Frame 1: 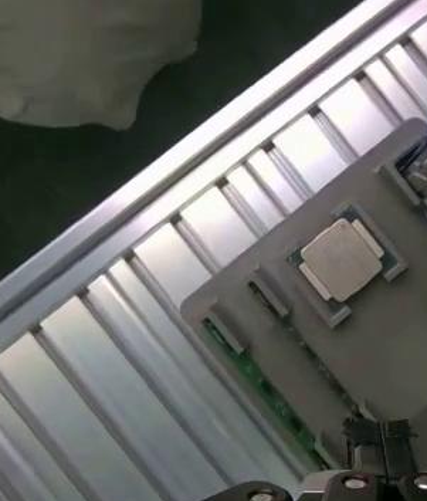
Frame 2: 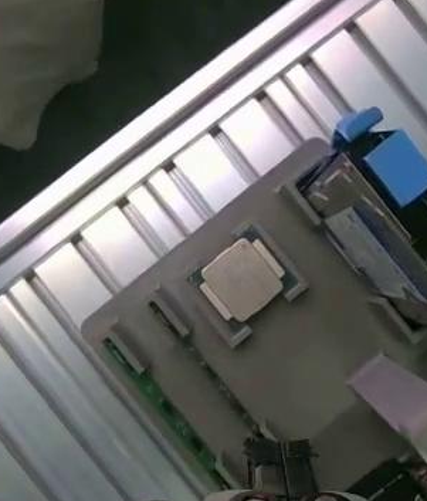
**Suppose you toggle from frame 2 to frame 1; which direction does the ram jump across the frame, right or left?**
right

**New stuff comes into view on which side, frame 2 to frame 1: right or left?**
left

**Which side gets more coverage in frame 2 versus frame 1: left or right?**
right

